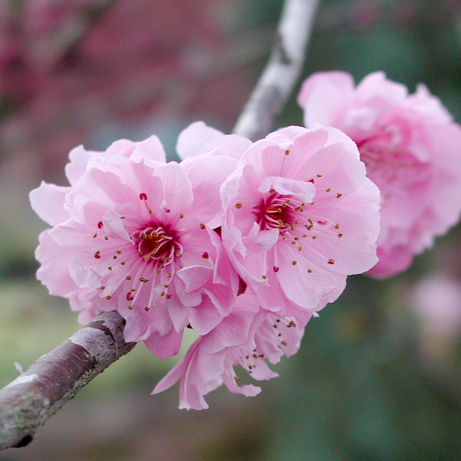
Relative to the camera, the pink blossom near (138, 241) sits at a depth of 13.7 centimetres.
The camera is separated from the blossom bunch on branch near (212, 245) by 12.9 centimetres.
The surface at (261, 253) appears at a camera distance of 13.1 centimetres.
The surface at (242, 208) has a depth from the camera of 13.4 centimetres.
